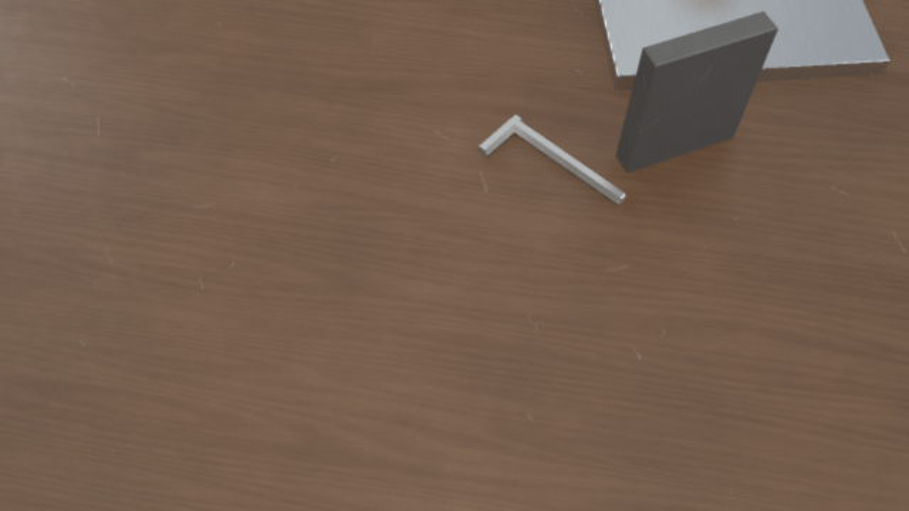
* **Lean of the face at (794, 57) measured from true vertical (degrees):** 89°
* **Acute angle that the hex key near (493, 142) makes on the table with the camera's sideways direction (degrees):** 43°
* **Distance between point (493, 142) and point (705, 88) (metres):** 0.085 meters
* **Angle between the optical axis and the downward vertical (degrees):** 32°
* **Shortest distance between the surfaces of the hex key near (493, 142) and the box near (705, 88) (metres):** 0.010 meters
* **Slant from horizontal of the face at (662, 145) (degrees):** 90°
